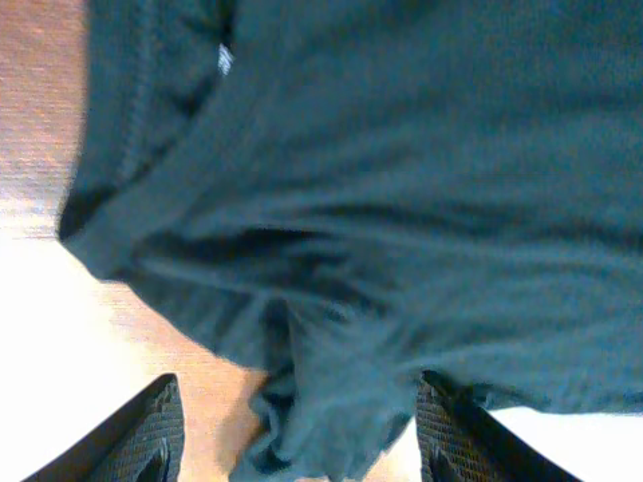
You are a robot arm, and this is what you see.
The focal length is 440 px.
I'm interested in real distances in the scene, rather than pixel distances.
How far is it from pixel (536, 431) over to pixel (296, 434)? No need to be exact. about 7 in
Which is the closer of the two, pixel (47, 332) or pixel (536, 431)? pixel (47, 332)
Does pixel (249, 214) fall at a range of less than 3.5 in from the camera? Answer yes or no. no
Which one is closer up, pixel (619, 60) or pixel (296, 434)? pixel (619, 60)
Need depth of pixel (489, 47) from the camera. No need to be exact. about 7 in
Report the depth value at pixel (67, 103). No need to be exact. about 6 in
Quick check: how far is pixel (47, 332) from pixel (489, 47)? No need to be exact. about 9 in
